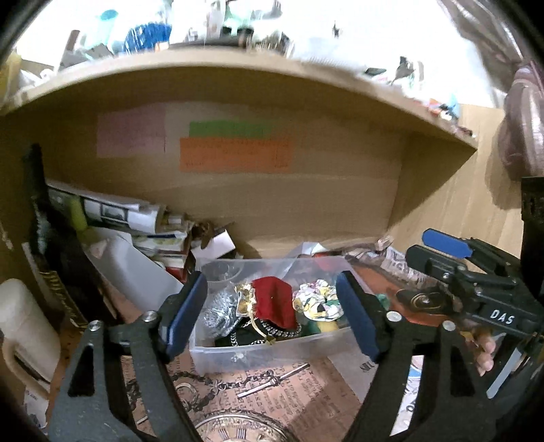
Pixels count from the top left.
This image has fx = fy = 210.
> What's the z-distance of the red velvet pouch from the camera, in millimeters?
About 249 mm.
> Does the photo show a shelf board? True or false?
True.
